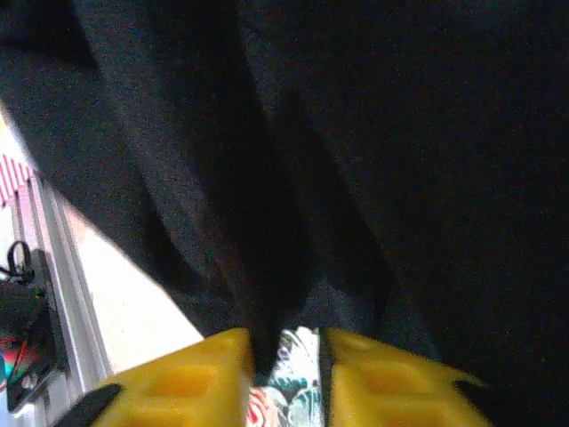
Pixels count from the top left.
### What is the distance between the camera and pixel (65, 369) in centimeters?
33.7 cm.

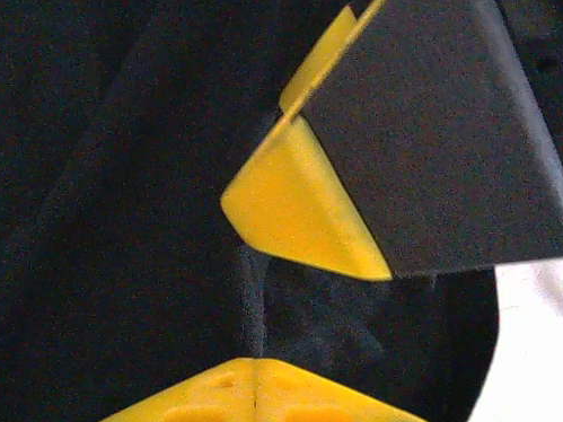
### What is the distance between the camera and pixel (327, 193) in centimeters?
7.9 cm.

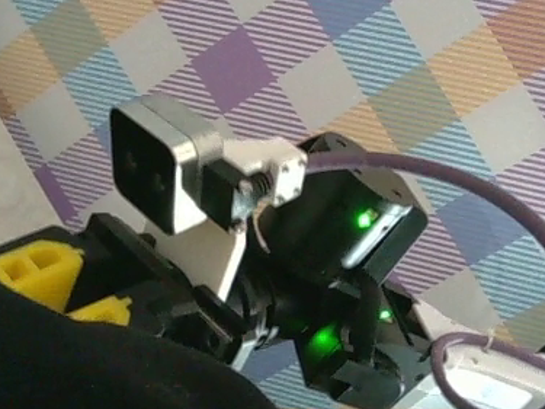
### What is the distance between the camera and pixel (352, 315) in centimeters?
30.5 cm.

